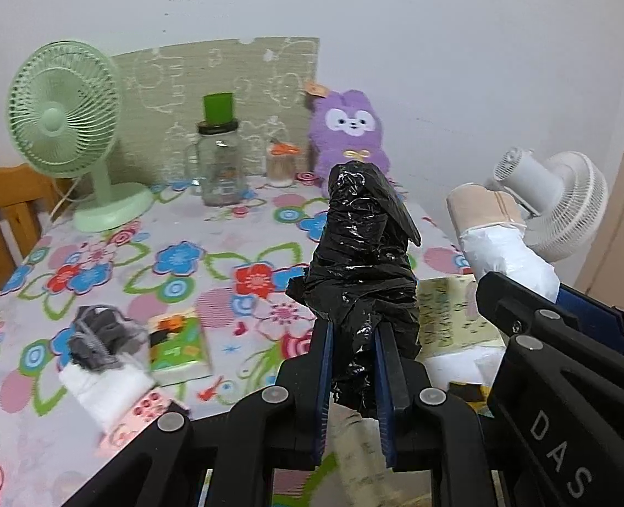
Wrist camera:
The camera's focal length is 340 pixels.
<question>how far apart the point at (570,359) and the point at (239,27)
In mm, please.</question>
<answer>approximately 678mm</answer>
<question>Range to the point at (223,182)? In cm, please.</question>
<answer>approximately 54.4cm</answer>
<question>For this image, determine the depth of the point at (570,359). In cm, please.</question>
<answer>approximately 5.6cm</answer>
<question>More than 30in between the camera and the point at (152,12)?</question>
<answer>no</answer>
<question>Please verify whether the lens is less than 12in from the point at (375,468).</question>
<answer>yes</answer>
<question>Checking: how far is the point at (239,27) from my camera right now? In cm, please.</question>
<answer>approximately 52.5cm</answer>
